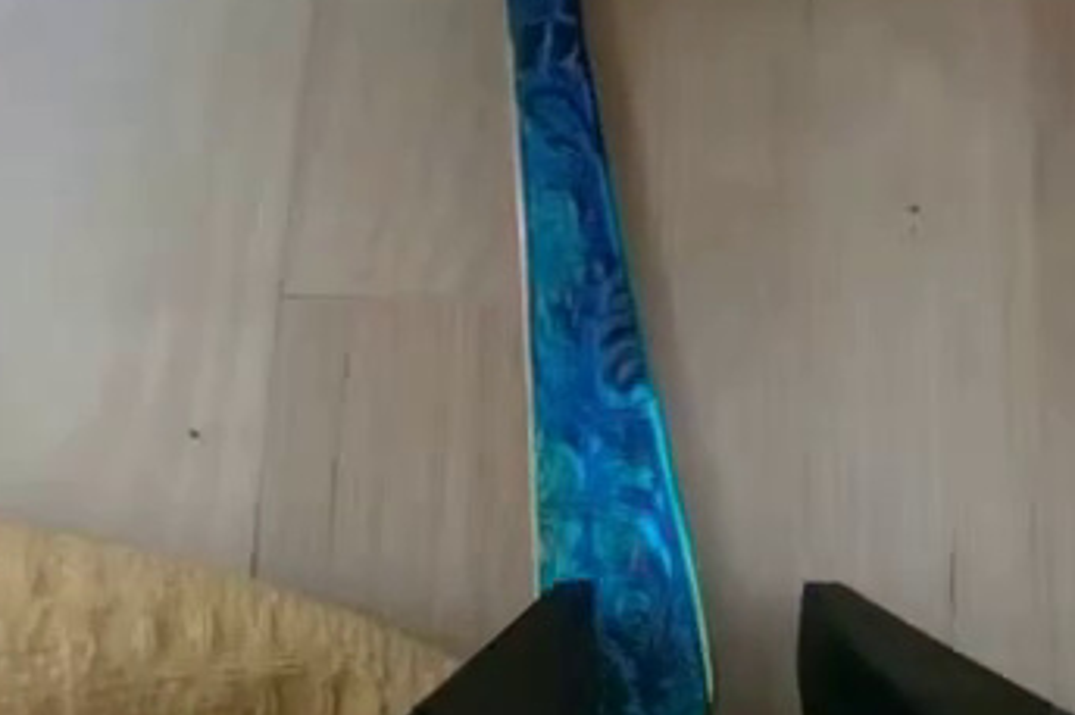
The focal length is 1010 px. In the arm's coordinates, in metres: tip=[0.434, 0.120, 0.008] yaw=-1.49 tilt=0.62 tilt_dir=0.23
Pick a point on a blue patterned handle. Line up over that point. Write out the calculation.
Blue patterned handle: pixel (607, 494)
Where the gripper would land: (701, 640)
Offset right in the picture ≈ -0.011 m
Offset up in the picture ≈ 0.017 m
Picture right, in the arm's axes = (cos(yaw), sin(yaw)) = (cos(-1.49), sin(-1.49)) = (0.081, -0.997)
Picture up, in the arm's axes = (-sin(yaw), cos(yaw)) = (0.997, 0.081)
Move = offset right × picture right + offset up × picture up = -0.011 × (0.081, -0.997) + 0.017 × (0.997, 0.081) = (0.016, 0.012) m
Goal = tip + move = (0.434, 0.120) + (0.016, 0.012) = (0.450, 0.132) m
Length of the move = √(0.016² + 0.012²) = 0.02000 m
Lined up to begin with (within 0.02 m)? 0.02000 ≥ 0.02, so no
